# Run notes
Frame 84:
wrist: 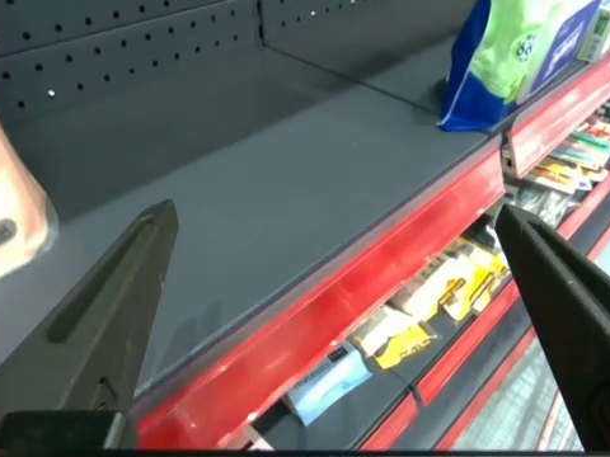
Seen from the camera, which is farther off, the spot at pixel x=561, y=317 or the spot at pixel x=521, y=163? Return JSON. {"value": "spot at pixel x=521, y=163"}
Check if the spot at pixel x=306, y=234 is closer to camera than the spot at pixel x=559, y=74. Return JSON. {"value": true}
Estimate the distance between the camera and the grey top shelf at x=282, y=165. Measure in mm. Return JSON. {"value_mm": 311}
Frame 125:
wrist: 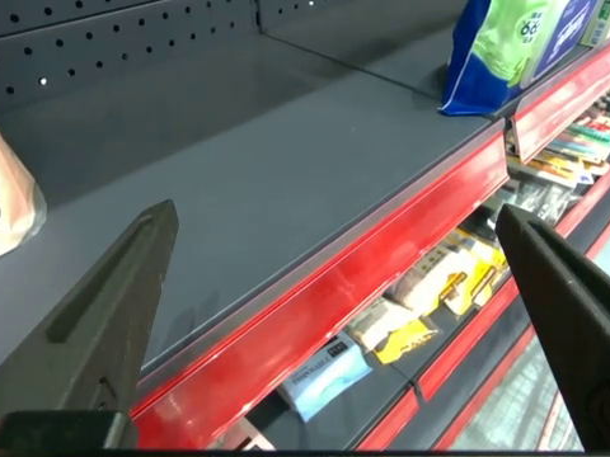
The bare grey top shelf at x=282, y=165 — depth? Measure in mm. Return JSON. {"value_mm": 287}
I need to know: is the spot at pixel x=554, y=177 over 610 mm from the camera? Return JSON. {"value": true}
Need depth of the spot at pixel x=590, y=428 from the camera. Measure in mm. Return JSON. {"value_mm": 86}
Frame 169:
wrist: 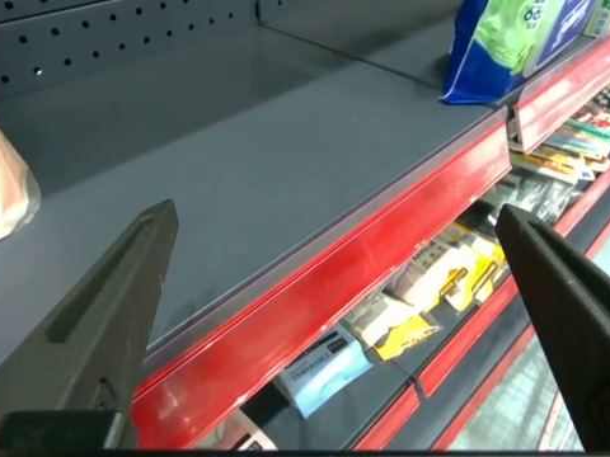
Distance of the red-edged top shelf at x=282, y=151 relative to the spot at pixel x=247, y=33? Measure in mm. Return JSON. {"value_mm": 244}
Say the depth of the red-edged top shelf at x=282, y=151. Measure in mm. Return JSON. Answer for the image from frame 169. {"value_mm": 283}
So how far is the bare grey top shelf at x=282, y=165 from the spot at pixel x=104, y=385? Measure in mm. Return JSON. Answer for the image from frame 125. {"value_mm": 218}
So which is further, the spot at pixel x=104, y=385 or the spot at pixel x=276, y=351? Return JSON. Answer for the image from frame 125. {"value": "spot at pixel x=276, y=351"}
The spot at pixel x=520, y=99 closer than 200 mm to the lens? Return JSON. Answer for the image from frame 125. {"value": false}
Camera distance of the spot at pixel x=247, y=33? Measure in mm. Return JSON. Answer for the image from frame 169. {"value_mm": 460}
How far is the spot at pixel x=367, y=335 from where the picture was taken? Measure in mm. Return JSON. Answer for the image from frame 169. {"value_mm": 614}
